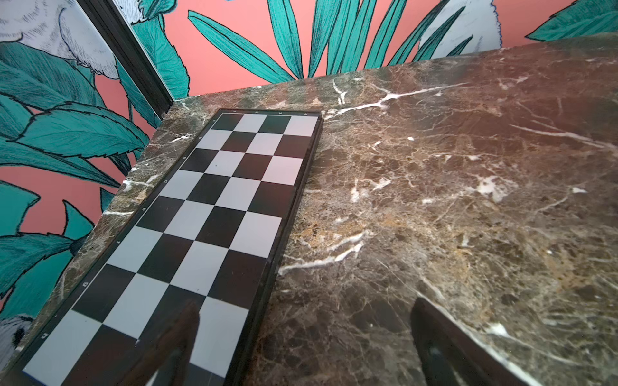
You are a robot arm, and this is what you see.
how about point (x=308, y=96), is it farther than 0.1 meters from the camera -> Yes.
